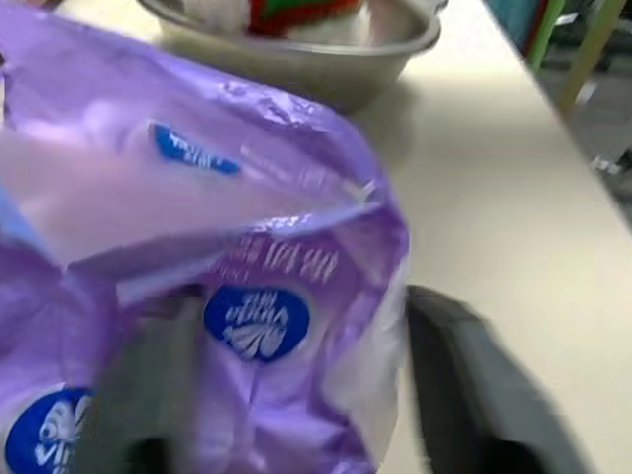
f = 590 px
10 centimetres — is the spot at pixel 490,167 closer than that to the camera?
a: Yes
b: No
Answer:
b
How far is the spot at pixel 200,304 from where the picture was taken?
a: 23.8 centimetres
b: 5.5 centimetres
c: 11.5 centimetres
Answer:
c
What's the distance from my viewpoint to the spot at pixel 67,87?
a: 12.5 centimetres
b: 22.0 centimetres
Answer:
a
Quick one: depth of the spot at pixel 392,216?
a: 4.3 centimetres
b: 12.1 centimetres
c: 20.1 centimetres
d: 7.2 centimetres
Answer:
b
The spot at pixel 457,312 is how far from the camera?
a: 5.4 centimetres
b: 21.5 centimetres
c: 43.0 centimetres
d: 10.7 centimetres
Answer:
d
Is the spot at pixel 36,383 at a shallower depth than the spot at pixel 90,9?
a: No
b: Yes
Answer:
b
